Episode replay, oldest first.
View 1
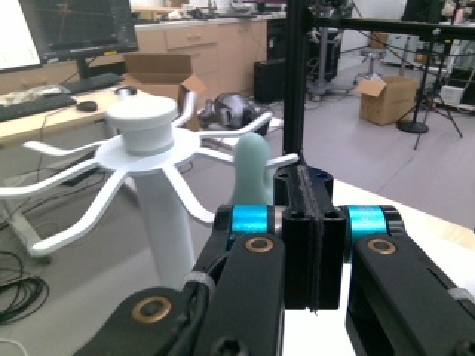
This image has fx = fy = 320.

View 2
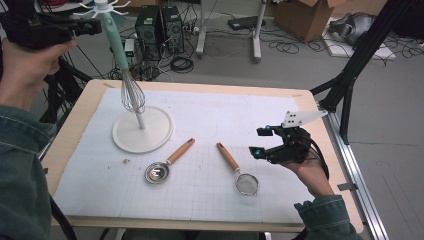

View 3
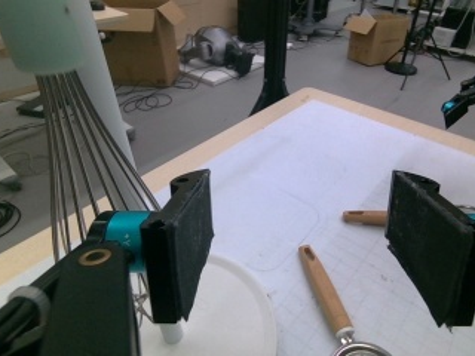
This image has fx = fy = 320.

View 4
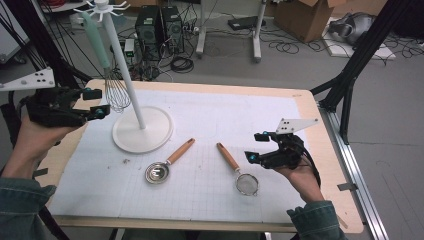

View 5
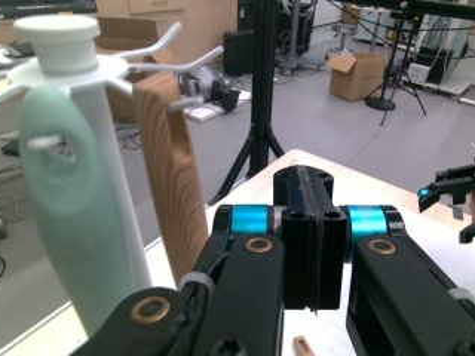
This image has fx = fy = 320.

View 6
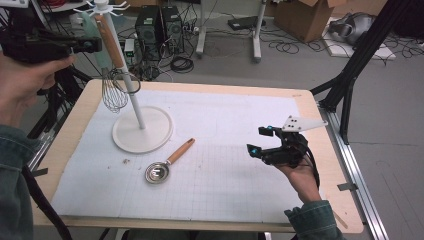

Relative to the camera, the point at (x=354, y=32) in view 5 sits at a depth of 4.8 metres.
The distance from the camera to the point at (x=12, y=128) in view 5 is 1.7 metres.
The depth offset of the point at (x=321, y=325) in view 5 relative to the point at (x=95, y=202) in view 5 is 0.4 metres.
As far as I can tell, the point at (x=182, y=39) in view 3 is 2.9 metres from the camera.
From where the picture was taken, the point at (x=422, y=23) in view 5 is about 3.2 metres away.
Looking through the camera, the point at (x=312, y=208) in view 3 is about 0.5 metres away.
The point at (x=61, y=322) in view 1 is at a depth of 1.3 metres.
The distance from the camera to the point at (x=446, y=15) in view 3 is 3.0 metres.
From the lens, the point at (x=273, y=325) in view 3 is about 0.3 metres away.
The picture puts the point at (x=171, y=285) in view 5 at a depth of 0.5 metres.
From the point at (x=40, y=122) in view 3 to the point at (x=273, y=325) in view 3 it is 2.1 metres.
